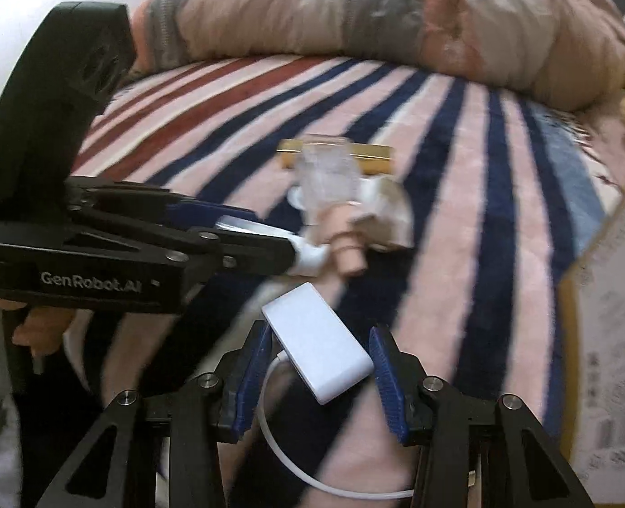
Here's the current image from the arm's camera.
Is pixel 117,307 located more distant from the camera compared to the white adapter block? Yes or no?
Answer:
No.
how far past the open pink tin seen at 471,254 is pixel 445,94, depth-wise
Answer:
Can't see any open pink tin.
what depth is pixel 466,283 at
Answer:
~145 mm.
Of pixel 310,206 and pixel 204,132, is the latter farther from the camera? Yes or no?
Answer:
Yes.
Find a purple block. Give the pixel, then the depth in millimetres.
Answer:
Not in the image.
